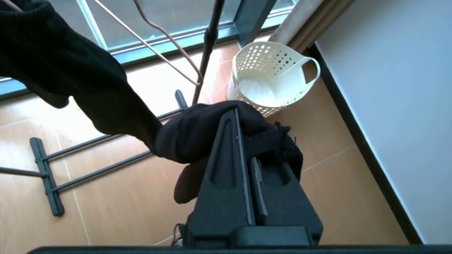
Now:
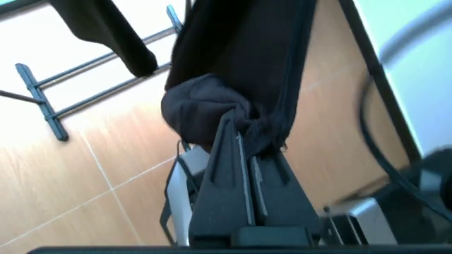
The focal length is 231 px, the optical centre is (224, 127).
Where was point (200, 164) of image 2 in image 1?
hidden
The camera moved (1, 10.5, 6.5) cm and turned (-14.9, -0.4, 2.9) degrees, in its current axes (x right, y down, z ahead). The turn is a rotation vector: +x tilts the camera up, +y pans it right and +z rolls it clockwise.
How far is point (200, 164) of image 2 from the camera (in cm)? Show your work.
Same point in image 1: hidden, so can't triangulate
Depth by eye ≈ 98.8 cm
